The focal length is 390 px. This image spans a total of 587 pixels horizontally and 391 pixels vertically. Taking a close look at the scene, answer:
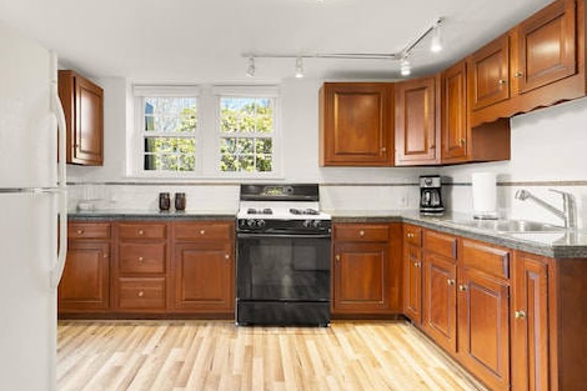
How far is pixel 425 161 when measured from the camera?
11.5 ft

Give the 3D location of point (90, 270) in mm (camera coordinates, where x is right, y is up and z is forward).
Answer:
(-1731, -637, 3203)

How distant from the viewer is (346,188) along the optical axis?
3.99 metres

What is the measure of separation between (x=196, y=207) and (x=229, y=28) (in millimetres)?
1895

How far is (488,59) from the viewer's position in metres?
2.72

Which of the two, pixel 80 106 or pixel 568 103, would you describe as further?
pixel 80 106

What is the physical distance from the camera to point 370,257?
3.44 meters

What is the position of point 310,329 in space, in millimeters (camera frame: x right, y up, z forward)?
(124, -1082, 3252)

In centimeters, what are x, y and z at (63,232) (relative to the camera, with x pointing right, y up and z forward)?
(-71, -11, 114)

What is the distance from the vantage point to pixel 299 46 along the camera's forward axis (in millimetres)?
2932

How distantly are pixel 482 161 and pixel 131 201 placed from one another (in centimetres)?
315

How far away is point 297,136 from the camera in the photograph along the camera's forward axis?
12.9 feet

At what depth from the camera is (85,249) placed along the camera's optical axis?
3.19 m

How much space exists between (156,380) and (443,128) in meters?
2.81

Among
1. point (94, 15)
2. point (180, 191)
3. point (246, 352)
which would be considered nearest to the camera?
point (94, 15)

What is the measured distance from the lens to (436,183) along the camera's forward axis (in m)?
3.67

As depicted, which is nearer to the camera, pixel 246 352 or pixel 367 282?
pixel 246 352

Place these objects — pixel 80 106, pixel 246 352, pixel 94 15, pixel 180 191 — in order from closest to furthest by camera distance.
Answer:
pixel 94 15
pixel 246 352
pixel 80 106
pixel 180 191

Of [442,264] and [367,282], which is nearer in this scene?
[442,264]

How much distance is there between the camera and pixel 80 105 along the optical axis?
10.6 ft

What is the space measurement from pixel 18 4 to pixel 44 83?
1.58 m

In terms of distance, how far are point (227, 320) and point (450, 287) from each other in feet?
5.84

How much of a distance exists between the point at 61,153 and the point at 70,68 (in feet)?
9.21
